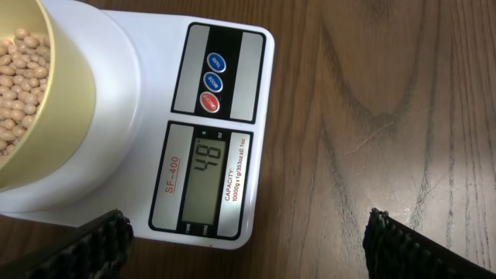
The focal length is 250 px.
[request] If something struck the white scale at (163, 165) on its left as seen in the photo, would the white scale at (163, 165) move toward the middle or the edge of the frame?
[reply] the middle
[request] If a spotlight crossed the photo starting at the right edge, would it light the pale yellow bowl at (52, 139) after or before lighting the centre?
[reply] after
